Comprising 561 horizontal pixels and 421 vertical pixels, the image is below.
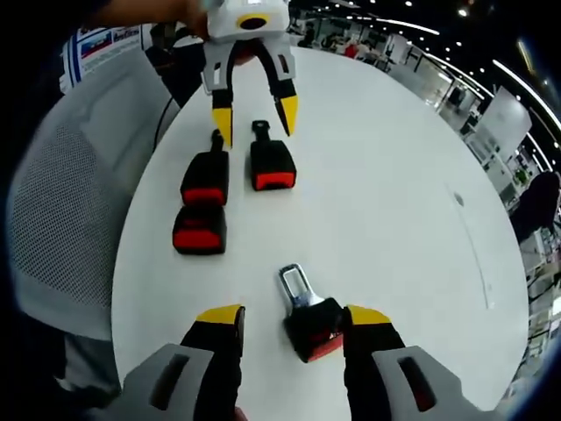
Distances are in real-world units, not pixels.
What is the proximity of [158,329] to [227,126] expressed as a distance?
0.733 feet

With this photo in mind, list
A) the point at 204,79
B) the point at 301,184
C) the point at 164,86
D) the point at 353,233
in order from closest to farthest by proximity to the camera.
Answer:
the point at 204,79
the point at 353,233
the point at 301,184
the point at 164,86

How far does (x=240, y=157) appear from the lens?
0.247m

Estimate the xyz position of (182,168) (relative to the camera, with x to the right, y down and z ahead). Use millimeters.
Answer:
(-144, -68, 226)

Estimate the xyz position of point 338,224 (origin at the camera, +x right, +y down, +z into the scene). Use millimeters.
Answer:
(62, 8, 211)

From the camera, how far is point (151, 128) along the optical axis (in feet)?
0.847

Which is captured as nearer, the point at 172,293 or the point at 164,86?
the point at 172,293

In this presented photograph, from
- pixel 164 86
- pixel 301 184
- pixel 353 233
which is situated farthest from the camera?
pixel 164 86

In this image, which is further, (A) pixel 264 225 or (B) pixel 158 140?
(B) pixel 158 140

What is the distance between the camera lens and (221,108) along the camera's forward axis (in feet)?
0.542

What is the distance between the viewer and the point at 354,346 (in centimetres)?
6.2

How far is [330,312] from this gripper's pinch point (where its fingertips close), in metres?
0.036

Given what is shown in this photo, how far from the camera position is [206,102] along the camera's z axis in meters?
0.333

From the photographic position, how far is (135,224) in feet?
0.575

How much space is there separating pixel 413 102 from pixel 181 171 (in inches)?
40.88

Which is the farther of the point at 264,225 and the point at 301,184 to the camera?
the point at 301,184

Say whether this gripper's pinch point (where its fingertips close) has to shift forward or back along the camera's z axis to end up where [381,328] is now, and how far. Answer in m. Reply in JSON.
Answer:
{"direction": "back", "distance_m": 0.055}

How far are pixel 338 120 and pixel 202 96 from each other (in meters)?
0.324

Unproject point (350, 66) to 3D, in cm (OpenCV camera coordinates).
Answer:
(38.4, -90.5, 78.8)

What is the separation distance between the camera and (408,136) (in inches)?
15.10

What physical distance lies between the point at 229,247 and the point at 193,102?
0.368 meters

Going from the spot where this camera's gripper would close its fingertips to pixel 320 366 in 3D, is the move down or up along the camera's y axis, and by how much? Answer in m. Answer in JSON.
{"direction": "down", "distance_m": 0.077}

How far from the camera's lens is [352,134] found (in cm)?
32.1

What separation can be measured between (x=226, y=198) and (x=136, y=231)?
4.88 inches

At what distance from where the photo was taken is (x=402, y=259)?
198 mm

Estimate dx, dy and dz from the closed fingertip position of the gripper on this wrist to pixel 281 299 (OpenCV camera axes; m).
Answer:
(-0.008, 0.015, 0.037)

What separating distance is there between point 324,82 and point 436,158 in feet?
1.355
